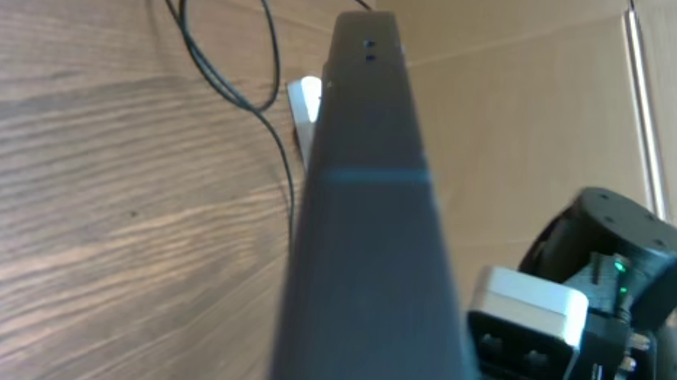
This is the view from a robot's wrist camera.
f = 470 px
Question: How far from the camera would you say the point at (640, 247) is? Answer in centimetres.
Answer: 22.5 centimetres

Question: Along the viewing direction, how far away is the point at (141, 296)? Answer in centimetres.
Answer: 36.9 centimetres

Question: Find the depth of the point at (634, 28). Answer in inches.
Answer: 30.3 inches

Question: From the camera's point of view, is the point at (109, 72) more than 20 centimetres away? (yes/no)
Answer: yes

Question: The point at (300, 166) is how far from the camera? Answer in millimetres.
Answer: 596 millimetres

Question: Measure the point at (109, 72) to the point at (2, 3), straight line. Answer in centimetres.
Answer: 7.9 centimetres

